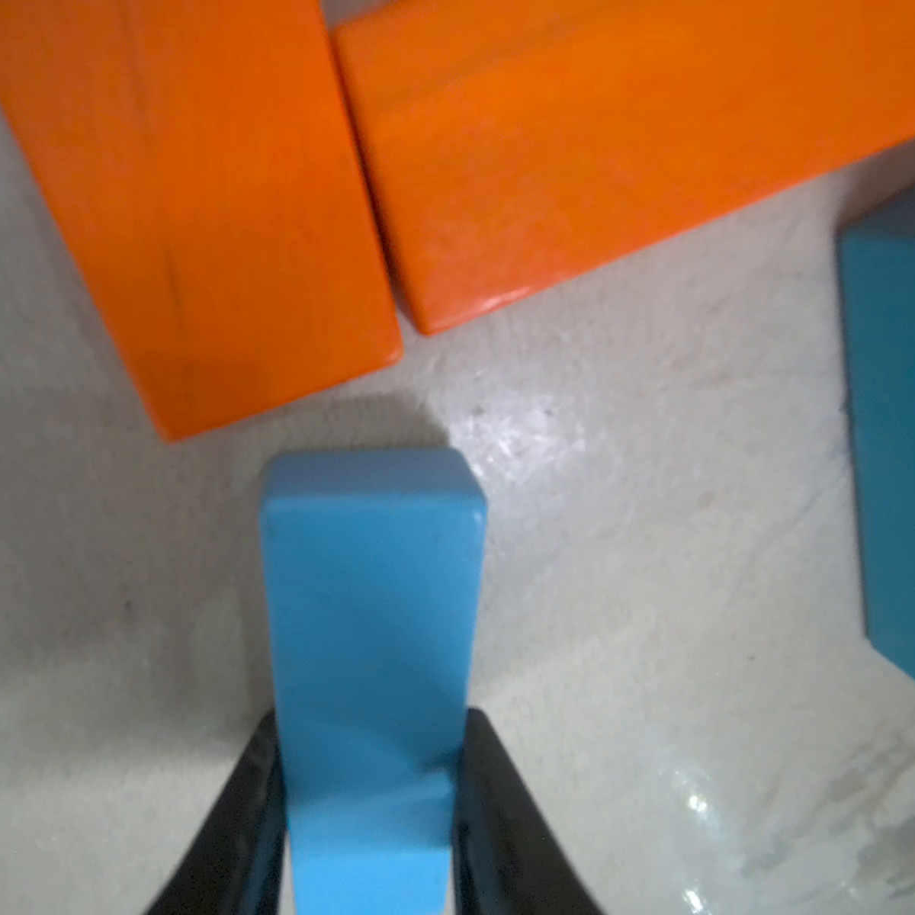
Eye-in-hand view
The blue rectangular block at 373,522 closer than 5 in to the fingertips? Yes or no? Yes.
